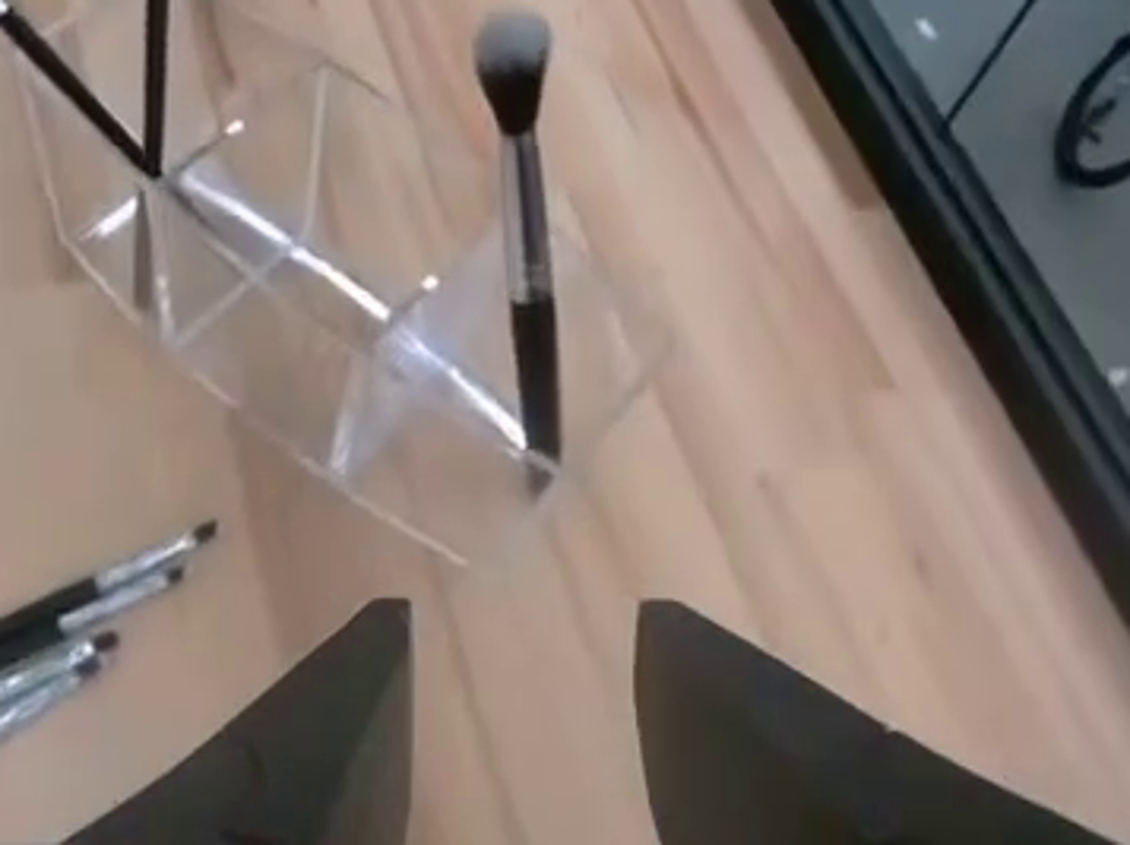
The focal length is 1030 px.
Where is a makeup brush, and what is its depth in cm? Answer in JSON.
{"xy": [514, 45], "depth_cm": 23.3}
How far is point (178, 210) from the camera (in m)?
0.35
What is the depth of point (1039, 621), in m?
0.34
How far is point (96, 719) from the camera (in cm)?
27.4
